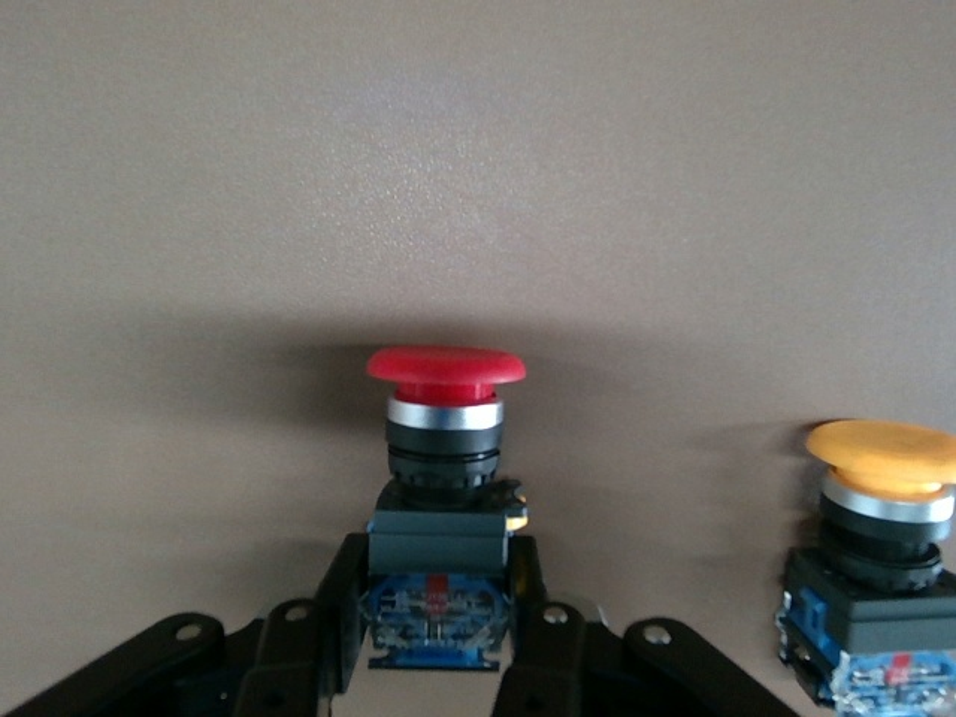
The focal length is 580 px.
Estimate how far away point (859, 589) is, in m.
0.16
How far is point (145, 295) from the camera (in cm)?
15.4
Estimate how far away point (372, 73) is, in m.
0.15
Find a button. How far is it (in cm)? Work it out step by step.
Pixel: (444, 366)
Opposite edges: (374, 375), (525, 375)
Size in the image = 525 - 374 = 151 px
True size: about 3.7 cm
Distance from the camera = focal length * true size / size in the image = 580 * 3.7 / 151 = 14.2 cm
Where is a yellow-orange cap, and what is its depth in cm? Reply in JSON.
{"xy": [882, 457], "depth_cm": 15.1}
